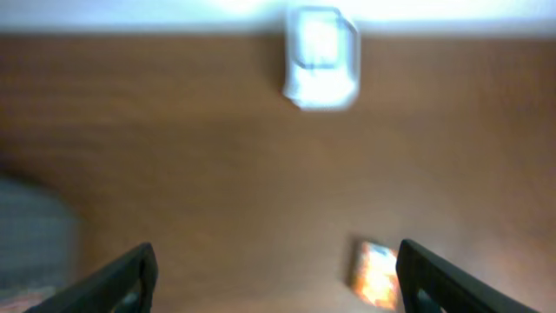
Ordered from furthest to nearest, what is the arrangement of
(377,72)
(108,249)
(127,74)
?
(377,72) → (127,74) → (108,249)

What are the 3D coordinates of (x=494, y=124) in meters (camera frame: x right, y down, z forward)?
(0.410, -0.062, 0.530)

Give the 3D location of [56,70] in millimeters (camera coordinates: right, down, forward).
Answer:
(-336, -131, 421)

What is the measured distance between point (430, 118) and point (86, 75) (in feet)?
1.898

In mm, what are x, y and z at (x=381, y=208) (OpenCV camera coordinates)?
(169, 84, 464)

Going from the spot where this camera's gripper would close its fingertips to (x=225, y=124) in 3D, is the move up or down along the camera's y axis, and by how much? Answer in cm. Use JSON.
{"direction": "up", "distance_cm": 8.5}

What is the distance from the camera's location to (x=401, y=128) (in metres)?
0.497

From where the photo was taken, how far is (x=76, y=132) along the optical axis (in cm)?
41.0

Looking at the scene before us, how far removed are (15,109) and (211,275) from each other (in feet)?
1.216

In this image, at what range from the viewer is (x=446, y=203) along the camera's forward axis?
1.589 feet

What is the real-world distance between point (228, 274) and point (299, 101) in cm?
28.4

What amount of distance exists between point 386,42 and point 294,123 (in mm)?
243

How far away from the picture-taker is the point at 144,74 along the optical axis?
44.1 centimetres

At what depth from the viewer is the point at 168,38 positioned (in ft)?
1.501

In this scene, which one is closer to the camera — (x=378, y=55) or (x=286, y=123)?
(x=286, y=123)

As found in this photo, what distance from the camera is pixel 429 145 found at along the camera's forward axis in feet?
1.639

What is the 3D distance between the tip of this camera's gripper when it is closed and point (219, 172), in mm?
349

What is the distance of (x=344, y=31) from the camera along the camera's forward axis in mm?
413

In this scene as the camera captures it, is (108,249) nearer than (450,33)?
Yes

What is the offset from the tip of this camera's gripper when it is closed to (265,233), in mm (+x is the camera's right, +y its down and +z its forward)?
(-20, 81, 332)

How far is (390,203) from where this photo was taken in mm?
468

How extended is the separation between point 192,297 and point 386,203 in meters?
0.331

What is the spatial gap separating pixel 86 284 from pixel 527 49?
0.799m

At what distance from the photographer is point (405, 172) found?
482 mm

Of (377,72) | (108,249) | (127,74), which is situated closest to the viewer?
(108,249)

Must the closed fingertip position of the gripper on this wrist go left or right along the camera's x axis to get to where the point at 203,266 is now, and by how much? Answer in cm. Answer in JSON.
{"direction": "left", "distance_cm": 10.8}
